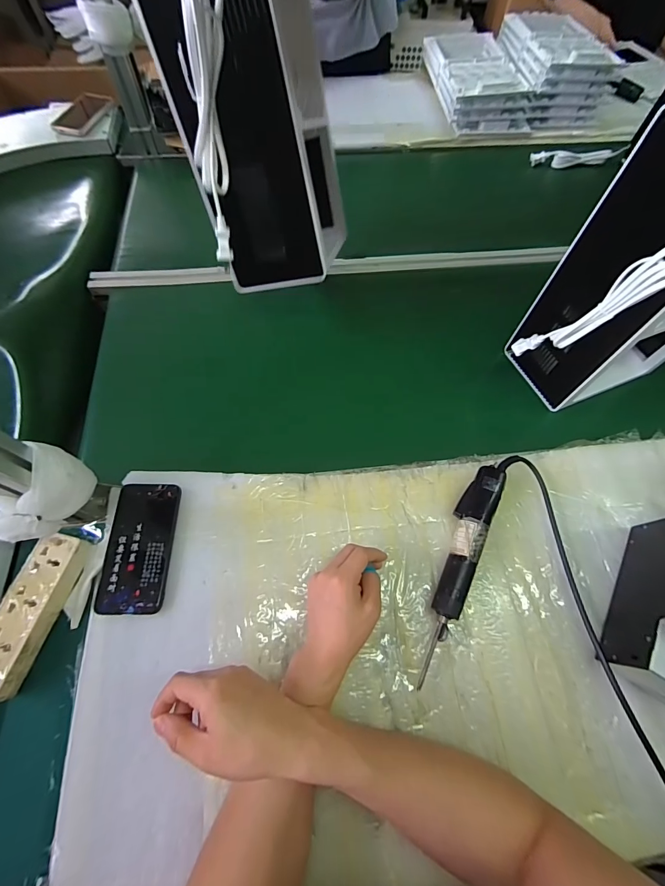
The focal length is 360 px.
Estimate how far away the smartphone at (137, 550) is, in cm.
45.3
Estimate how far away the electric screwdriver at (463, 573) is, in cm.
44.8
